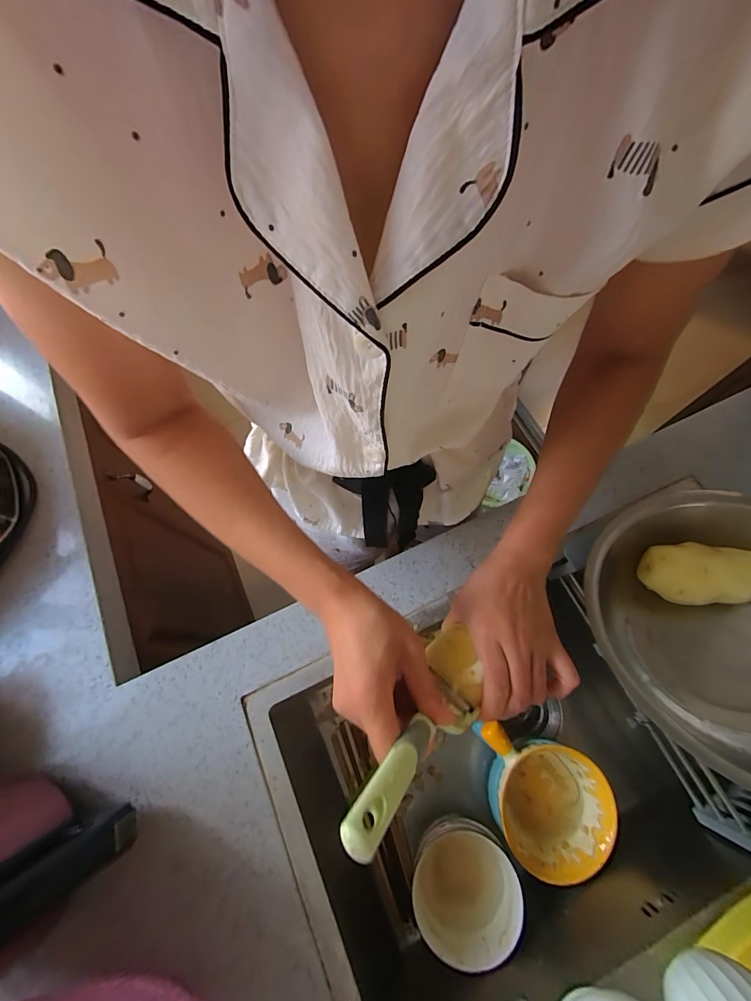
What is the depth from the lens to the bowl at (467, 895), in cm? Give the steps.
Opposite edges: (467, 818), (467, 974)
Physical span across the line of sight ≈ 20.0 cm
Span in pixels = 974 − 818 = 156 px
Focal length ≈ 380 px
Distance = focal length × physical span ÷ span in pixels = 380 × 20.0 ÷ 156 = 48.7 cm
